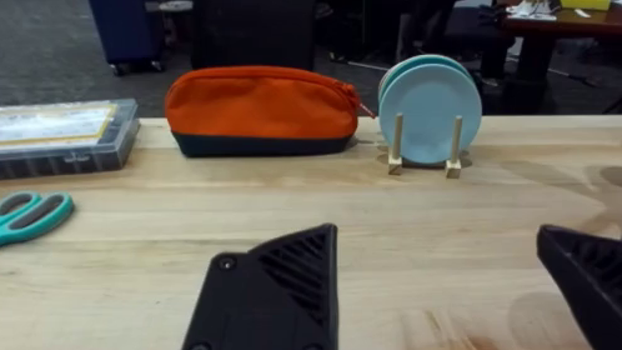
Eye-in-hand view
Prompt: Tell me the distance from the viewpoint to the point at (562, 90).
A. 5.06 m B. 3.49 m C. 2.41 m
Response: C. 2.41 m

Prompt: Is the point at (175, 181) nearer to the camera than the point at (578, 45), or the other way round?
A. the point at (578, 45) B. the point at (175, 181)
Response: B. the point at (175, 181)

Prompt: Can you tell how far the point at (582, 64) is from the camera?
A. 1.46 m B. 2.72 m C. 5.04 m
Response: B. 2.72 m

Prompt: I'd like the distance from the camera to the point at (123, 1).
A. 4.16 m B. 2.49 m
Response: B. 2.49 m

